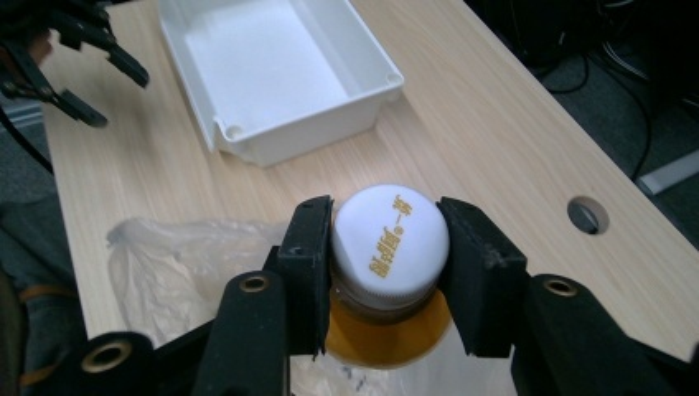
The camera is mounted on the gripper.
**The white tray at <289, 73> is the target. Does the white cap at <389, 228> need to go farther from the camera or closer to it to reach it? Answer with one word.**
farther

**Is the white cap at <389, 228> less than 4 cm wide? Yes or no?**
yes

**Tell me if the white cap at <389, 228> is up or down from the white tray at <289, 73> in this photo.**
down

